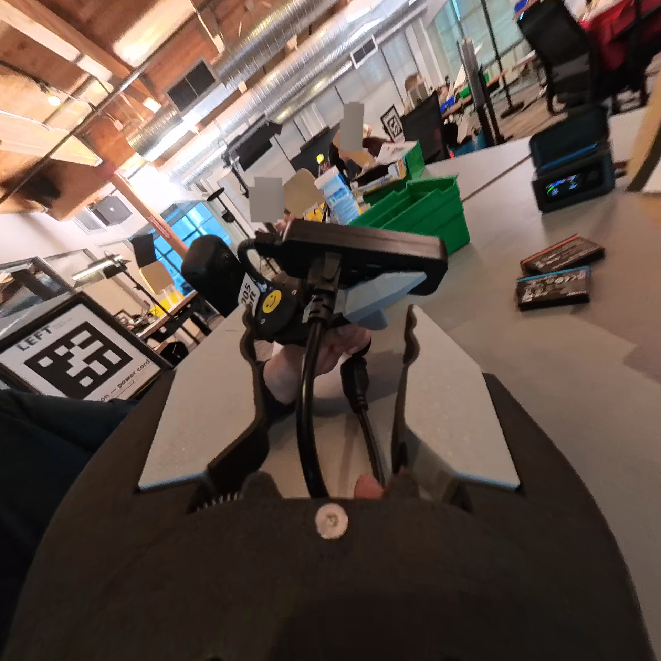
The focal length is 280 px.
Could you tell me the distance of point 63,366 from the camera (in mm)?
674

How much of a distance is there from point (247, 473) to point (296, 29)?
17.872 feet

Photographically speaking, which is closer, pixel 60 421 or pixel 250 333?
pixel 250 333

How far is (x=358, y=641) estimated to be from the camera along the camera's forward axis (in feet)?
0.123

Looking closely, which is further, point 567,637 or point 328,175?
point 328,175

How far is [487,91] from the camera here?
1.489 meters

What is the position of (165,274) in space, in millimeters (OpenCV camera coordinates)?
(-1420, -479, 2390)

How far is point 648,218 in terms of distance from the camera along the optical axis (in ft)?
0.883

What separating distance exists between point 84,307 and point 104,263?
1.442 metres

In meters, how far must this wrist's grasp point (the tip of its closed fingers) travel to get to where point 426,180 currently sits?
0.466

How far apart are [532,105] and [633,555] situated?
5.878 meters

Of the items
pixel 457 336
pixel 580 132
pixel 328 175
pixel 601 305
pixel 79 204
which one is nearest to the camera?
pixel 601 305

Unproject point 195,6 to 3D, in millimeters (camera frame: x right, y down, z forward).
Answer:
(-1502, -3603, 3083)

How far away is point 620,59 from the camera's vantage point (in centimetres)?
157.4

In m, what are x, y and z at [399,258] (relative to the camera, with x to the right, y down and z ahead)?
(0.047, -0.049, 0.189)

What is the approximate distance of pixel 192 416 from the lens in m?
0.074

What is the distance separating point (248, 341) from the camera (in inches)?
4.15

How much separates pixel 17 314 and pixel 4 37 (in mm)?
2959

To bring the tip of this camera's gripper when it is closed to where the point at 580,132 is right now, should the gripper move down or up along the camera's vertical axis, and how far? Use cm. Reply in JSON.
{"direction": "up", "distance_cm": 23.4}

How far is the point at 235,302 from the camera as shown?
245 millimetres

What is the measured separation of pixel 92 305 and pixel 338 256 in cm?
83.7

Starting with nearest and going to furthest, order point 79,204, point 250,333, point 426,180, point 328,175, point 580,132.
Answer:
point 250,333 → point 580,132 → point 426,180 → point 328,175 → point 79,204

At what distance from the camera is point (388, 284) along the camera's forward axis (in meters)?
0.198

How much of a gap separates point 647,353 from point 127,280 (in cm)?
555.4

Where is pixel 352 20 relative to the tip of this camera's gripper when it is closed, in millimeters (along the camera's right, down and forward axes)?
(342, -4913, 4254)

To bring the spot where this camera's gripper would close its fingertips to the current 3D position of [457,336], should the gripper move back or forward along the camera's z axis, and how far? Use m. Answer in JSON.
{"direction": "forward", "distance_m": 0.146}
